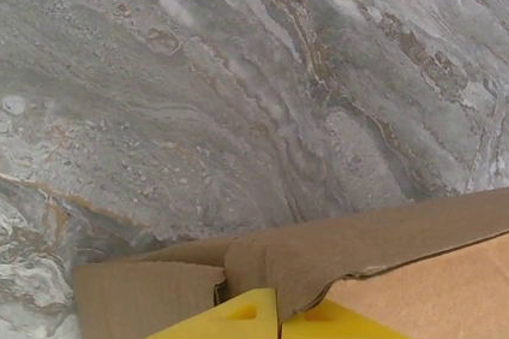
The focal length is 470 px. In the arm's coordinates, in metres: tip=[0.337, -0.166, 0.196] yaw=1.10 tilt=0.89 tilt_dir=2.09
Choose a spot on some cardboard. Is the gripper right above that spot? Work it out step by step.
Cardboard: pixel (490, 297)
Spot straight below the gripper: (111, 293)
Error right in the picture ≈ 0.084 m
Error up in the picture ≈ 0.001 m
Picture right, in the arm's axes = (cos(yaw), sin(yaw)) = (cos(1.10), sin(1.10)) = (0.454, 0.891)
Picture up, in the arm's axes = (-sin(yaw), cos(yaw)) = (-0.891, 0.454)
Move = error right · picture right + error up · picture up = 0.084 · (0.454, 0.891) + 0.001 · (-0.891, 0.454) = (0.037, 0.075) m
Target = tip + move = (0.337, -0.166) + (0.037, 0.075) = (0.374, -0.091) m
Length of the move = √(0.037² + 0.075²) = 0.084 m
Lined up (within 0.02 m)? 0.084 ≥ 0.02, so no
